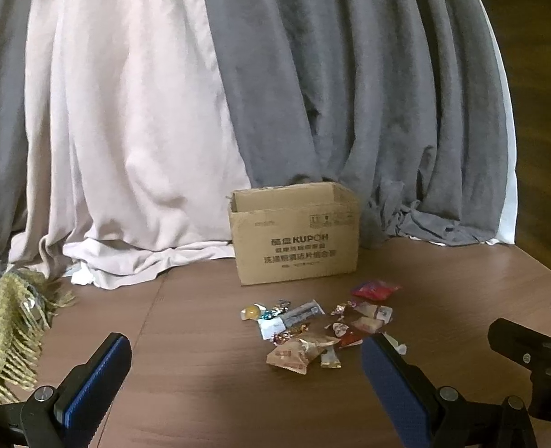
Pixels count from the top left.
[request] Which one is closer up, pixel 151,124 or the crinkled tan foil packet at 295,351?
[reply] The crinkled tan foil packet at 295,351.
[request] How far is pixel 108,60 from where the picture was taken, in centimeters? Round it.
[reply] 41 cm.
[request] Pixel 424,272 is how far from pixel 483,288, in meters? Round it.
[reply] 0.14 m.
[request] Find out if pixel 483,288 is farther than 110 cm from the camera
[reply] No.
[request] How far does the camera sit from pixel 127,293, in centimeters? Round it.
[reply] 52 cm.
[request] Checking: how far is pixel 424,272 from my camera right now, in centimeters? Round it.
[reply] 51 cm.
